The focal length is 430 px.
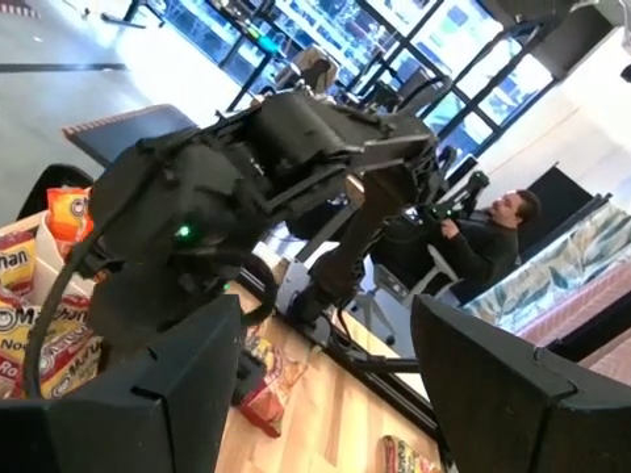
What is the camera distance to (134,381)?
0.061 metres

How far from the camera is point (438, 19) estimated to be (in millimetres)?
3472

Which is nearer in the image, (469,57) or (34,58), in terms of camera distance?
(34,58)

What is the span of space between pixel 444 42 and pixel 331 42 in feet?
3.041

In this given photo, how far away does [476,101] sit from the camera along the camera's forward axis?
3.366m

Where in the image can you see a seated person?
(508, 225)

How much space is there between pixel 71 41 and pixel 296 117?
11.650 ft

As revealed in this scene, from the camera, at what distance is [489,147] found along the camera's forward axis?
141.80 inches

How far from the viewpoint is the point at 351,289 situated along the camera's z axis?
73.2 cm

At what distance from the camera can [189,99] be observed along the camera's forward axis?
12.830 ft

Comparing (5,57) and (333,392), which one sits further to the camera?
(5,57)

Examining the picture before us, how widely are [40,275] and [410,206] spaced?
413mm

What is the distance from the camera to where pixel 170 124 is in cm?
315.4

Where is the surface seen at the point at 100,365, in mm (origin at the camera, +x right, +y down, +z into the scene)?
(-200, 121, 381)

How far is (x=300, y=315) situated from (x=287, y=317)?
0.025m

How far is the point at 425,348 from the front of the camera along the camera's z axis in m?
0.099

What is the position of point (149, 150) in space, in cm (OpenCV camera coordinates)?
(-9.3, -4.8, 23.3)

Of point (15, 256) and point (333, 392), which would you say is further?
point (333, 392)
